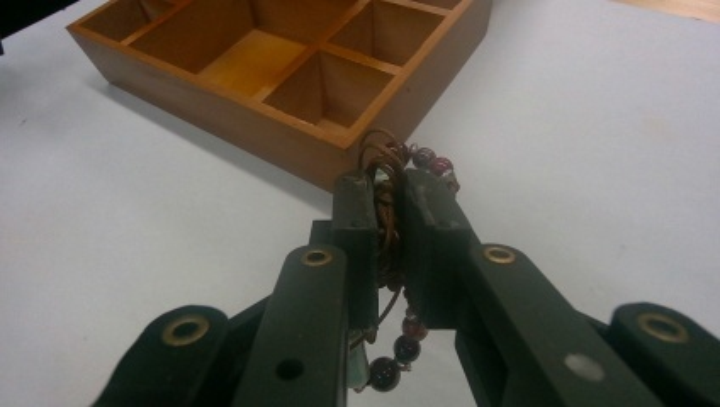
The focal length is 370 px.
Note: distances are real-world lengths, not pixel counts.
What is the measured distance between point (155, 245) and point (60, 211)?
0.264 feet

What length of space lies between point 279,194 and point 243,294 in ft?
0.215

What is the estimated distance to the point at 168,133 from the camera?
0.273 m

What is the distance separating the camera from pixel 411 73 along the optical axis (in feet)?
0.673

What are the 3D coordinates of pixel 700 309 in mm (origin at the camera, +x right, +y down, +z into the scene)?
(159, 50, 171)

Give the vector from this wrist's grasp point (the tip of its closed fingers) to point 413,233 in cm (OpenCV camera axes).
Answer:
(0.4, 0.1, -2.3)

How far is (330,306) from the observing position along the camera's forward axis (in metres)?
0.061

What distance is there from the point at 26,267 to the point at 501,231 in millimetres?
276

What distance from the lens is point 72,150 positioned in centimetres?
27.2

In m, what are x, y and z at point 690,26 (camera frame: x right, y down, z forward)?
(0.259, -0.138, 0.287)

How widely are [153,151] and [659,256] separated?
316mm

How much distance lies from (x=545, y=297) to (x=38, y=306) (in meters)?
0.254

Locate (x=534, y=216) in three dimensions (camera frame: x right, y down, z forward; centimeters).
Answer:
(9.8, 0.7, 20.6)

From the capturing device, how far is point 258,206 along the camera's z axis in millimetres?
227

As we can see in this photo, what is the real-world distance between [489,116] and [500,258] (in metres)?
0.202

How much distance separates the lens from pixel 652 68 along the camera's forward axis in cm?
26.5

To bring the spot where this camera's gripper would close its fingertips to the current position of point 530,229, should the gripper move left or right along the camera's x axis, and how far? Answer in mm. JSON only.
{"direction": "right", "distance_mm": 85}

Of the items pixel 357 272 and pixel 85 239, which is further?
pixel 85 239

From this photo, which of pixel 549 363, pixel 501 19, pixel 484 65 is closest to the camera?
pixel 549 363

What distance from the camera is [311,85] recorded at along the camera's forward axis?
23.6cm

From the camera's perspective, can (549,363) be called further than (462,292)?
No

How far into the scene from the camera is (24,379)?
0.591 feet

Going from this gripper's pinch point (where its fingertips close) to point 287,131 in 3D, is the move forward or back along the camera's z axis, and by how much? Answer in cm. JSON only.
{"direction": "forward", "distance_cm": 8.5}

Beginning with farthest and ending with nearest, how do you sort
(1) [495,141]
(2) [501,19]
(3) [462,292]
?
1. (2) [501,19]
2. (1) [495,141]
3. (3) [462,292]

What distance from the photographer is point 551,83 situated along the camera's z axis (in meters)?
0.265

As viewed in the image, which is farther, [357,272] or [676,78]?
[676,78]

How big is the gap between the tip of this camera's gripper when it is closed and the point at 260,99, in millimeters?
130
